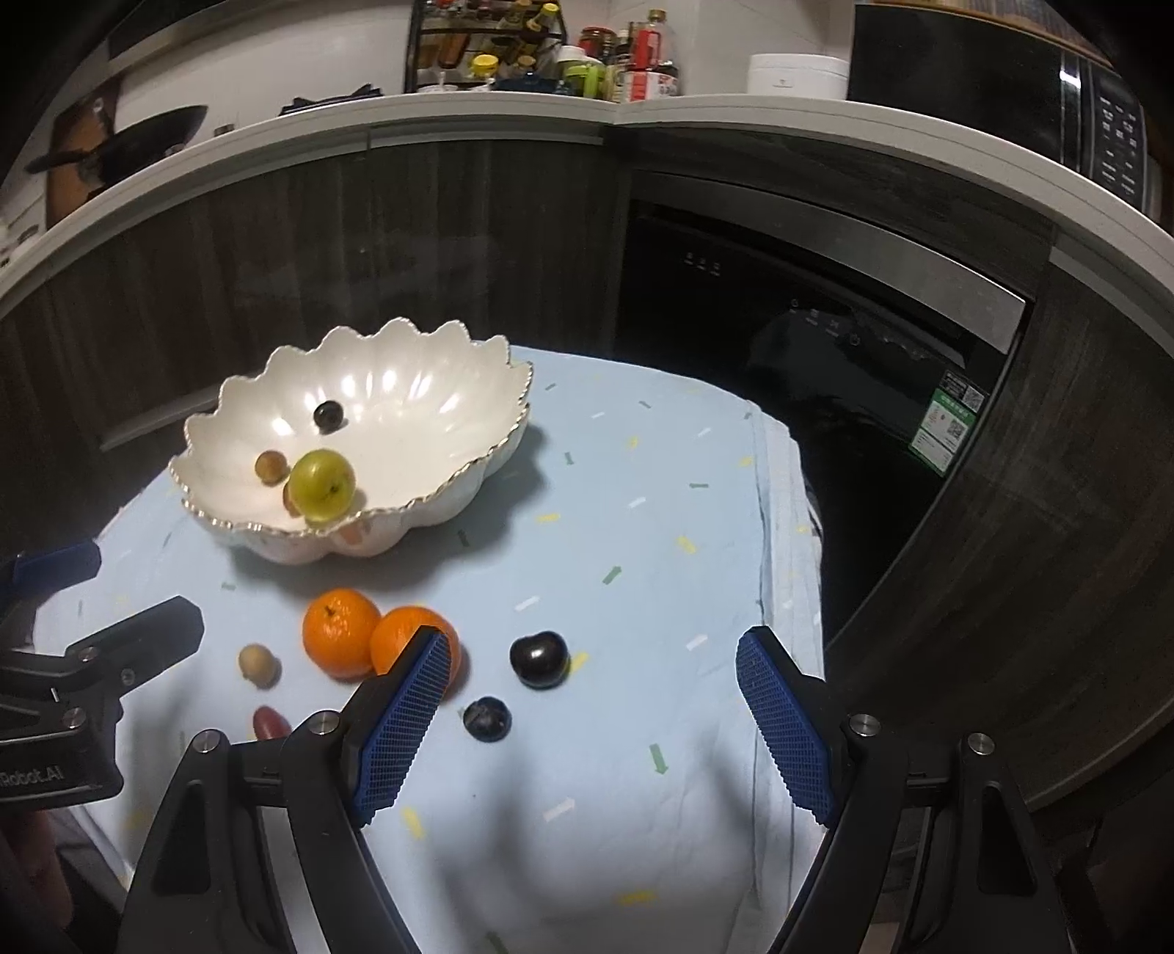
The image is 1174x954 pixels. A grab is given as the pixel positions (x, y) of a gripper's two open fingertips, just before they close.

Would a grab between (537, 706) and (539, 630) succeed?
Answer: Yes

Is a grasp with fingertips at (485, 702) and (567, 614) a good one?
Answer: No

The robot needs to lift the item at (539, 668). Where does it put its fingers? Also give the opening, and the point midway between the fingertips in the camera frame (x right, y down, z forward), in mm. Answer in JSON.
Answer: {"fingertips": [[534, 631], [546, 707]], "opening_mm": 44, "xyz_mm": [-25, 79, 211]}

